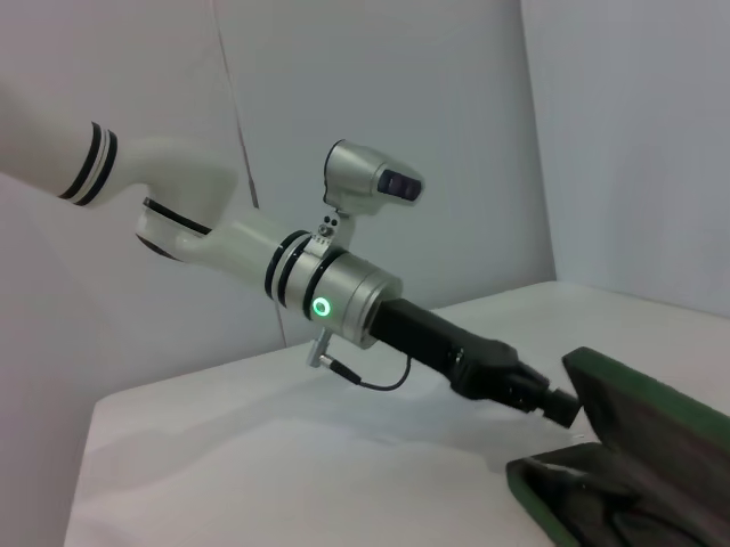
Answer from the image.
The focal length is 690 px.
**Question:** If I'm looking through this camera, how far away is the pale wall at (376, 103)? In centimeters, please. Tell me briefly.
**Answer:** Roughly 83.4 centimetres.

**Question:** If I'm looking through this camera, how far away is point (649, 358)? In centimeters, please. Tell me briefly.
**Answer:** Roughly 63.3 centimetres.

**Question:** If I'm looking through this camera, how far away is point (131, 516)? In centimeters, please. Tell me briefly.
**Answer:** Roughly 48.4 centimetres.

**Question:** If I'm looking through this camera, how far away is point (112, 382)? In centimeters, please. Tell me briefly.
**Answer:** Roughly 77.3 centimetres.

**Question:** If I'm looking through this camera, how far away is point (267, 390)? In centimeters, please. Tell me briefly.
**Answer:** Roughly 69.6 centimetres.

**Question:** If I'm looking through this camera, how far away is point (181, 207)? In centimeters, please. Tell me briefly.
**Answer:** Roughly 49.0 centimetres.

